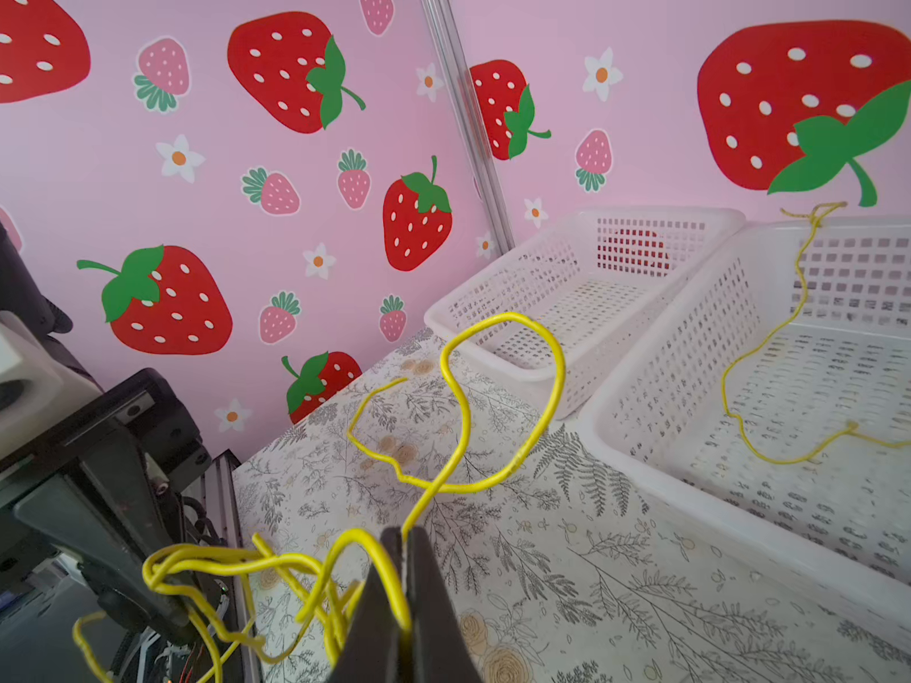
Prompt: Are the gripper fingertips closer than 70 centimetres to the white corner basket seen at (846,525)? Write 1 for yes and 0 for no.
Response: 1

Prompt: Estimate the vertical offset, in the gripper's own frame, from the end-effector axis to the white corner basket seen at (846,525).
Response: down 15.0 centimetres

